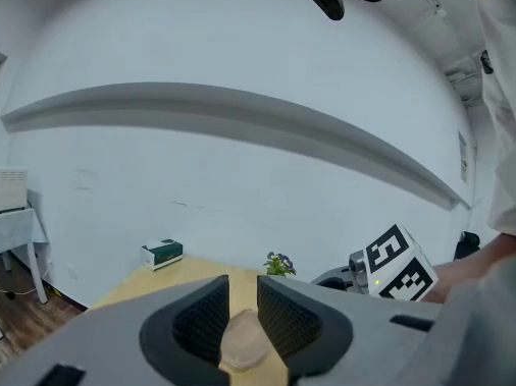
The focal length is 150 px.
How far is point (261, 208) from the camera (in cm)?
70.3
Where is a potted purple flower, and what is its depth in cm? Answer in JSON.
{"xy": [278, 265], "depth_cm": 53.0}
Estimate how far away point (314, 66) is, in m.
0.51
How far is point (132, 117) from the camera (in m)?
0.62
